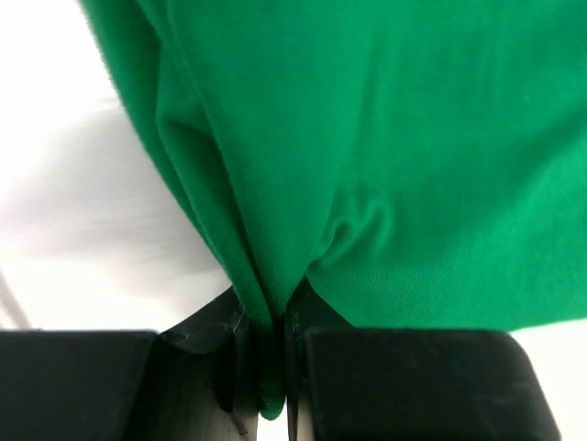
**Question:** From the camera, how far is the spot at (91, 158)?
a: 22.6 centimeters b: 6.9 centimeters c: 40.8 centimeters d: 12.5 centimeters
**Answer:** d

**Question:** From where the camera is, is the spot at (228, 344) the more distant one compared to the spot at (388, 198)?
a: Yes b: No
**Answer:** b

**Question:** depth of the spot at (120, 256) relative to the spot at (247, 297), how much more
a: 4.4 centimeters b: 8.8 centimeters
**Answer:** a

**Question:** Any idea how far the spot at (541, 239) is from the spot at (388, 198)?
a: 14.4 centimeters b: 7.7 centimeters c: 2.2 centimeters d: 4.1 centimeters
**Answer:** b

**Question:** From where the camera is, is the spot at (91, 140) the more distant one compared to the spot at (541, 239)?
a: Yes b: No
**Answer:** b

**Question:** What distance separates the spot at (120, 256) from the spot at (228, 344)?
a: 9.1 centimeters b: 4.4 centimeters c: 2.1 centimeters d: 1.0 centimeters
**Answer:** a

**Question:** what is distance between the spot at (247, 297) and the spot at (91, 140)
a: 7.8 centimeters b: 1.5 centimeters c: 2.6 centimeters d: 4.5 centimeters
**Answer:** a

